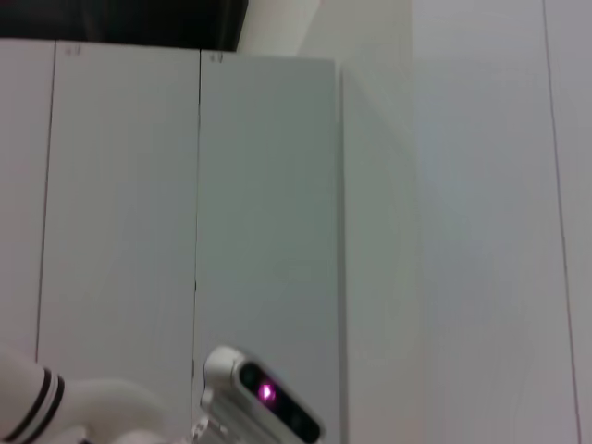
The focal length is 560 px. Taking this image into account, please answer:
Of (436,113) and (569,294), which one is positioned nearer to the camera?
(569,294)

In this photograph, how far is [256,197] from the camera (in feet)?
4.671

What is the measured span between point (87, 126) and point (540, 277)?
112.2cm

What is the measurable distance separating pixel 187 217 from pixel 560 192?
0.949m

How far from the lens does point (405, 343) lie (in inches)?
41.70

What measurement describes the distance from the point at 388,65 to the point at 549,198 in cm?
56.5

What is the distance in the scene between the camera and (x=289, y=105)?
1452 mm

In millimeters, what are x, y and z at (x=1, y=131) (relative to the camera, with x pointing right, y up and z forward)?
(-726, 224, 1365)

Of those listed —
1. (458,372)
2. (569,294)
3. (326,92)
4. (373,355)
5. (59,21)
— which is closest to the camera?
(569,294)

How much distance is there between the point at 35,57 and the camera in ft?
4.540

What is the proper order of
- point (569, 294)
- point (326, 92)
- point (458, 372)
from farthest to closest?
1. point (326, 92)
2. point (458, 372)
3. point (569, 294)

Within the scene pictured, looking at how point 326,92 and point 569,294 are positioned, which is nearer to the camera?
point 569,294

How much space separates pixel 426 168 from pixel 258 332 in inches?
25.39

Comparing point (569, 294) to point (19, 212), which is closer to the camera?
point (569, 294)

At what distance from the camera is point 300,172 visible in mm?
1439

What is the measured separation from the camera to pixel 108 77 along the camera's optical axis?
1.404 m

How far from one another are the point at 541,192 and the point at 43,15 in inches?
123.43

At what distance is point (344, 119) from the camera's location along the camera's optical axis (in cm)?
142.2

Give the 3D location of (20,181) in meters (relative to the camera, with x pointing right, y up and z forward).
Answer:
(-0.678, 0.103, 1.364)

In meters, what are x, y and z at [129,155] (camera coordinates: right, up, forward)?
(-0.430, 0.171, 1.398)

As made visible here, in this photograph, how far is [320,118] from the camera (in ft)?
4.777

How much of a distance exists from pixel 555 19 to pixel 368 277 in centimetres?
70.2

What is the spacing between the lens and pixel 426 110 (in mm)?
973
